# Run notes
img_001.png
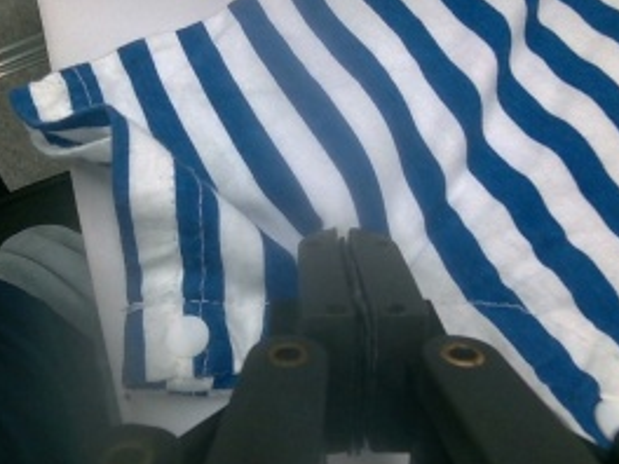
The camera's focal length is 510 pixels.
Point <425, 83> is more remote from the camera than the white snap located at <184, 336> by 5.4 centimeters.
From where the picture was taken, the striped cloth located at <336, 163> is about 14.9 centimeters away.
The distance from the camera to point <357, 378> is 8.2 centimeters.
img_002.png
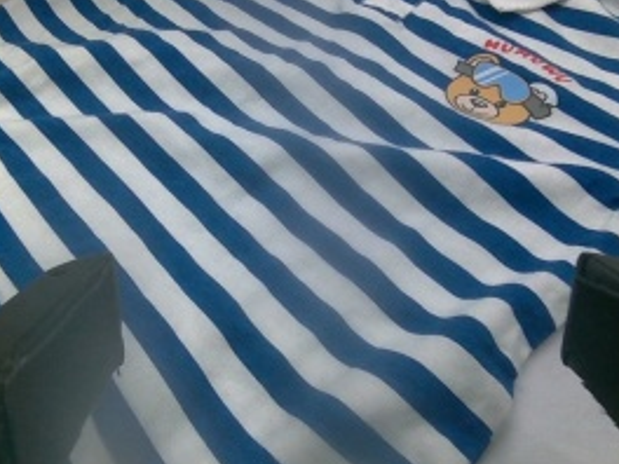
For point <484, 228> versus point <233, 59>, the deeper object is point <233, 59>.
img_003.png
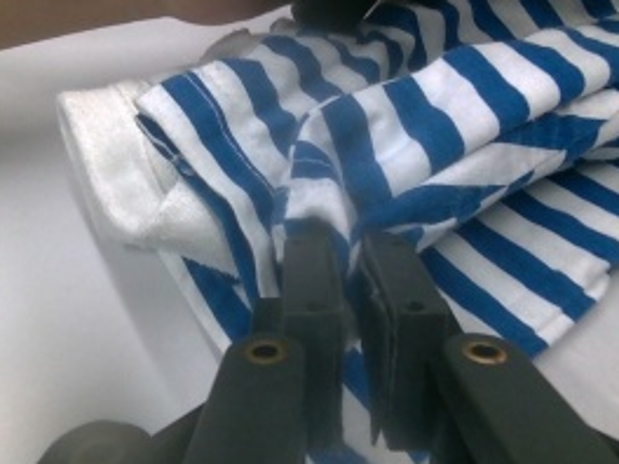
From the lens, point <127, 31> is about 24.2 centimeters away.
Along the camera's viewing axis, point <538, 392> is 6.3 centimeters out.
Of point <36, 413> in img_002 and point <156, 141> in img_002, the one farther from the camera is point <156, 141> in img_002.
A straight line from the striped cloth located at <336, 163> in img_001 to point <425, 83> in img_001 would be 4.5 centimeters long.
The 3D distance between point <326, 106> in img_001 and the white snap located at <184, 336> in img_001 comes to 8.7 centimeters.
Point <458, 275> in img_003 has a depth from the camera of 14.0 centimeters.
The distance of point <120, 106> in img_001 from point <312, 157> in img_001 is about 6.3 centimeters.
